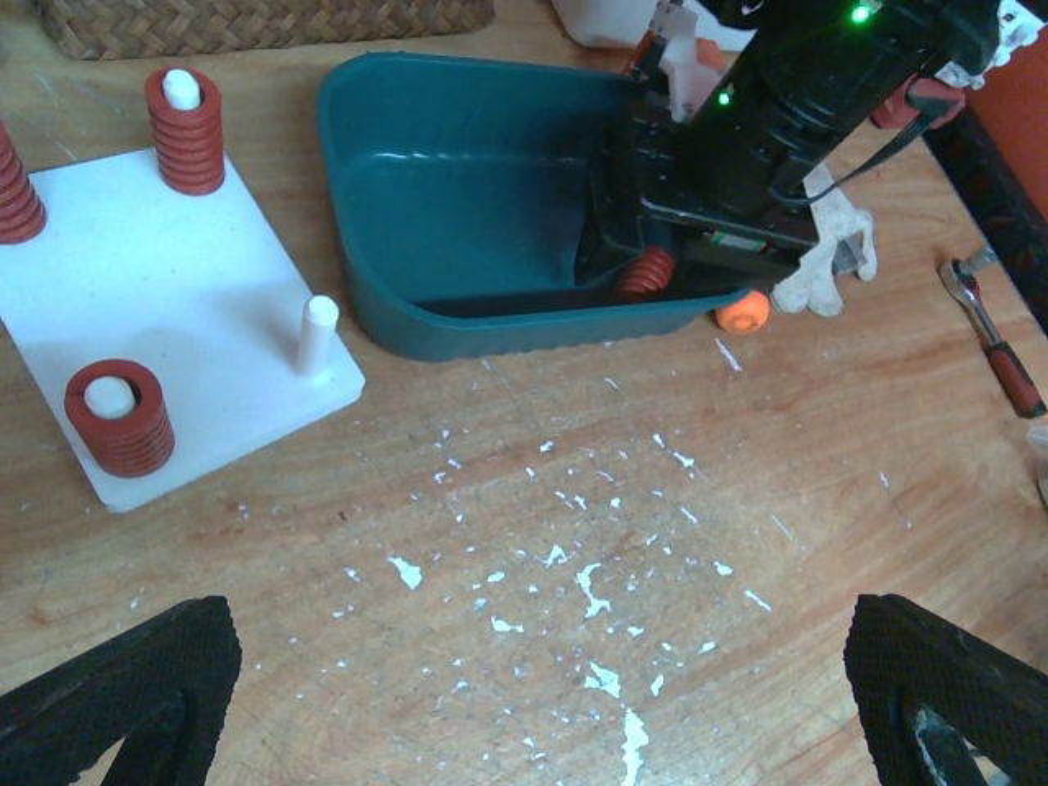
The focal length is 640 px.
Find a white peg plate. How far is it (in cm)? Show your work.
Position in the image: (197, 311)
Edge pixels: (28, 369), (281, 246)
Size in pixels = sqrt((281 - 28)**2 + (369 - 246)**2) = 281 px
Actual size ~ 12.0 cm
Depth = focal length * actual size / size in pixels = 640 * 12.0 / 281 = 27.3 cm
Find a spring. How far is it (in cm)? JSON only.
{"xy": [650, 272], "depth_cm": 35.2}
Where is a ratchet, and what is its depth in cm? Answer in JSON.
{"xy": [988, 329], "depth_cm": 54.2}
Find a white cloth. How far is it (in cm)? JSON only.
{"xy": [827, 271], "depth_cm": 48.6}
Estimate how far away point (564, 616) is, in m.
0.320
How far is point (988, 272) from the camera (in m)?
0.594
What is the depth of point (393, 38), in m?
0.419
